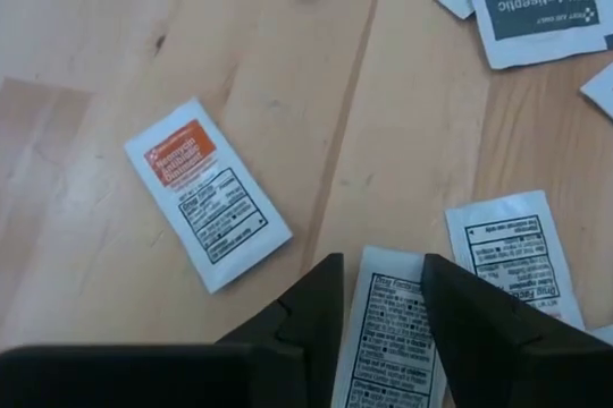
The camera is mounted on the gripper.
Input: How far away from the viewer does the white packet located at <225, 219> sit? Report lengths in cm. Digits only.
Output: 11.8
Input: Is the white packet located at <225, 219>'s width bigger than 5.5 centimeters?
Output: No.
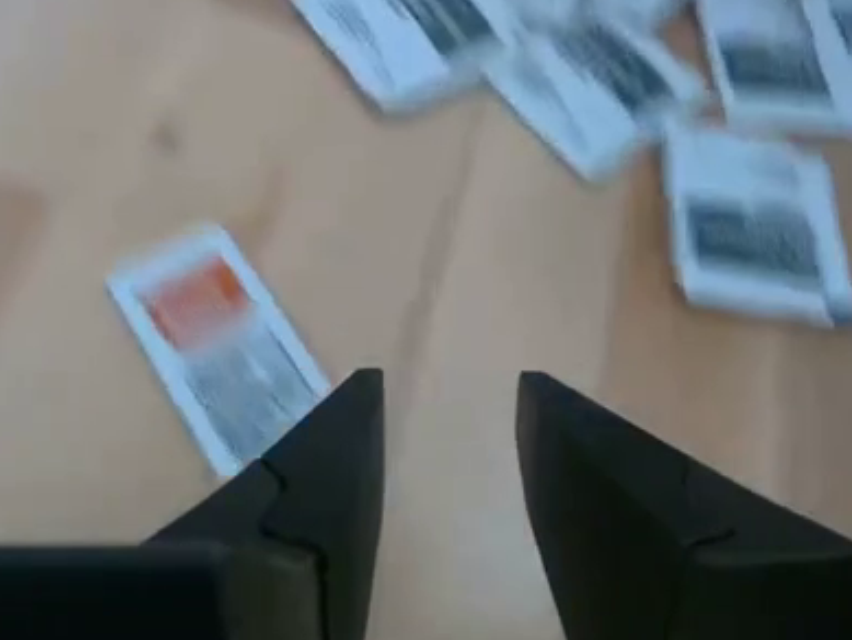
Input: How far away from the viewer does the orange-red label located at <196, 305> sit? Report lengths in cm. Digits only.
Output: 16.6
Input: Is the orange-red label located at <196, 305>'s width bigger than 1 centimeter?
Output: Yes.
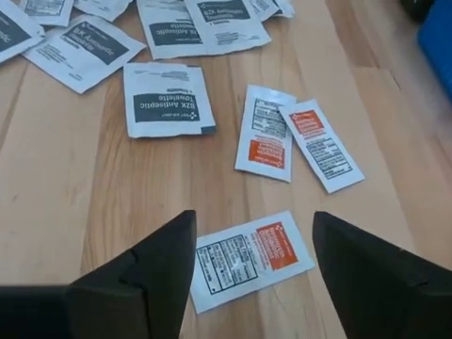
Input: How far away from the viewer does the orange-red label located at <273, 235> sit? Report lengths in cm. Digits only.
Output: 15.6
